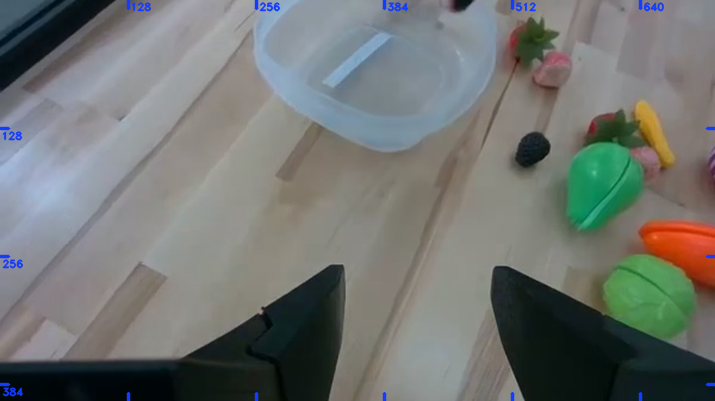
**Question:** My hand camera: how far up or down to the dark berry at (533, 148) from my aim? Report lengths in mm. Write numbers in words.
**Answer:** up: four millimetres

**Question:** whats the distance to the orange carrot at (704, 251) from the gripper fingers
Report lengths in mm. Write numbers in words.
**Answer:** two hundred forty-three millimetres

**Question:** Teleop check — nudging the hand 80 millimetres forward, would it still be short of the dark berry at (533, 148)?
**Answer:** yes

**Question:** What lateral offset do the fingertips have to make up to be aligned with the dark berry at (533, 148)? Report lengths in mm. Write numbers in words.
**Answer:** right: one hundred one millimetres

